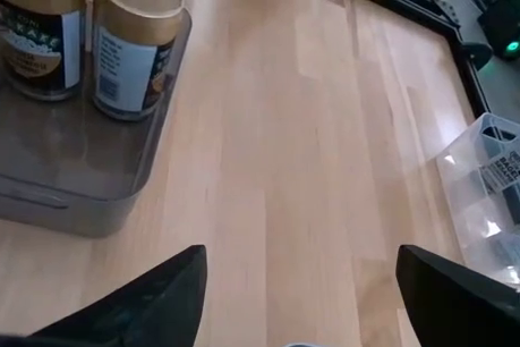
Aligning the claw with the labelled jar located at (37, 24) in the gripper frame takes 16 centimetres to the left and 8 centimetres up.
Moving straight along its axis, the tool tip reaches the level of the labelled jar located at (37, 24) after 17 centimetres.
